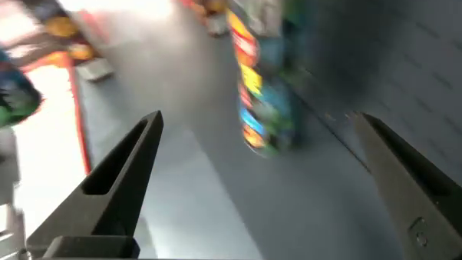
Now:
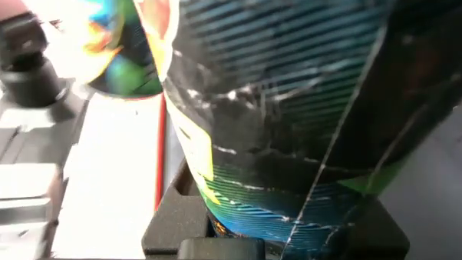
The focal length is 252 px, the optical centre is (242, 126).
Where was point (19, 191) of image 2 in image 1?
out of view
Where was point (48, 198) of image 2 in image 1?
[9, 233]
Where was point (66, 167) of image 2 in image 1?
[16, 204]
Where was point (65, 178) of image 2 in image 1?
[19, 211]
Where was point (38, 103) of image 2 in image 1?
out of view
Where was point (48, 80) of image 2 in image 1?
out of view
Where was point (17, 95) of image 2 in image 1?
out of view
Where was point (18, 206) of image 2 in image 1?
out of view
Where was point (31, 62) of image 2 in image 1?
out of view
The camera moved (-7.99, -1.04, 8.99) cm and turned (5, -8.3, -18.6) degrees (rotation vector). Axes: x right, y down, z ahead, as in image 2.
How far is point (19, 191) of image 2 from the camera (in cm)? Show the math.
In image 1: out of view, so can't triangulate
Estimated depth ≈ 33.3 cm
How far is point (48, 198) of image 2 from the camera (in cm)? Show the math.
In image 1: (9, 233)
Lens distortion: small
With the camera's turn undone = (9, 233) rotated by (-5, 8.3, 18.6) degrees = (42, 177)
Shift in y = 177 - 198 = -21 px
Pixels from centre = 177 - 126 = 51 px
Depth = (focal length * move down - pixels from centre * move ahead) / shift = (252 * (-1.04) - 51 * 8.99) / (-21) = (-262.08 - 458.49) / (-21) = -720.57 / (-21) = 34.3 cm
